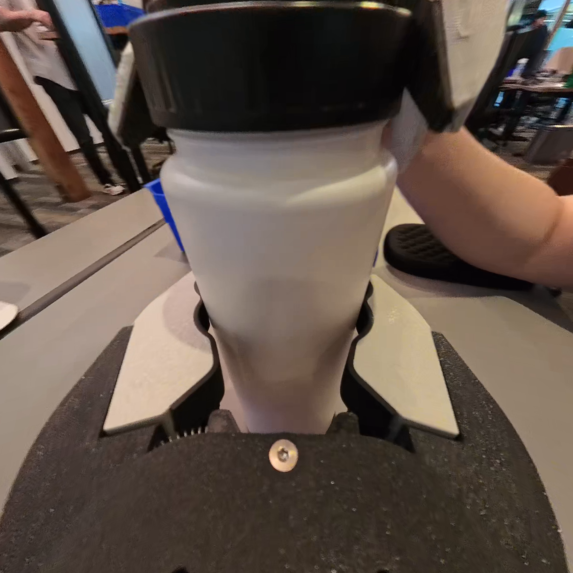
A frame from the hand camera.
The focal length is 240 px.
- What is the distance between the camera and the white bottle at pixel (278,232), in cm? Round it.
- The camera is 6 centimeters from the white bottle at pixel (278,232).
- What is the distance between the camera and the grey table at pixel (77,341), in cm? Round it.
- The camera is 25 centimeters from the grey table at pixel (77,341).
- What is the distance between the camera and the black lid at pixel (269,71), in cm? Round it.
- The camera is 4 centimeters from the black lid at pixel (269,71).
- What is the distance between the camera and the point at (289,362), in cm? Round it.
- The camera is 9 centimeters from the point at (289,362).
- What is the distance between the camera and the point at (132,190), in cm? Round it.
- The camera is 213 centimeters from the point at (132,190).
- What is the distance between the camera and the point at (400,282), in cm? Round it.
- The camera is 31 centimeters from the point at (400,282).
